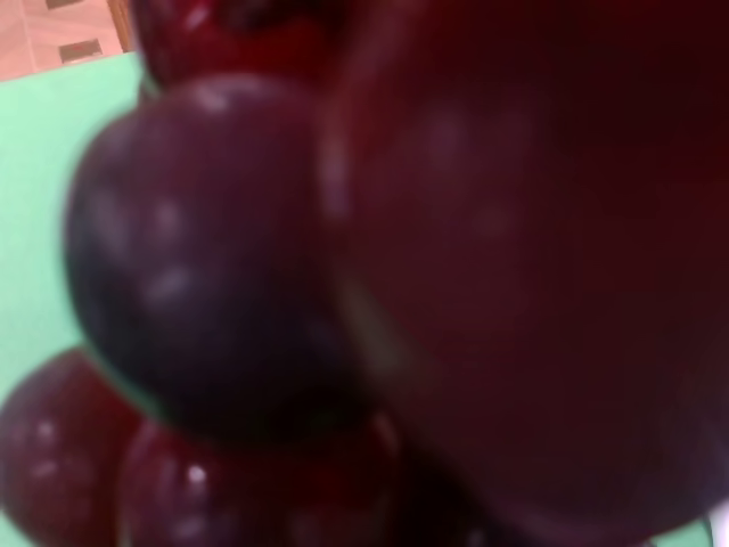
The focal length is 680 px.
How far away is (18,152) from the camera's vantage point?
1.701ft

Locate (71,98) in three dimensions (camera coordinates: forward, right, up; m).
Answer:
(0.568, -0.238, 0.147)

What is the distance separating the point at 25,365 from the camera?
0.38 m

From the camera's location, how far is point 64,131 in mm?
535

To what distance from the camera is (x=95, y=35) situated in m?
1.67

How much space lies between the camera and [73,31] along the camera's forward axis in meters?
1.70

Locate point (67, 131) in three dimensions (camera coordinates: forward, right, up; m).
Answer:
(0.535, -0.227, 0.113)

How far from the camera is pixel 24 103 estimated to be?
0.56 metres

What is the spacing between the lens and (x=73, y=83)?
1.910 feet

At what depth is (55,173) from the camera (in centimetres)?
49.8

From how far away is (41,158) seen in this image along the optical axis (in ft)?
1.68
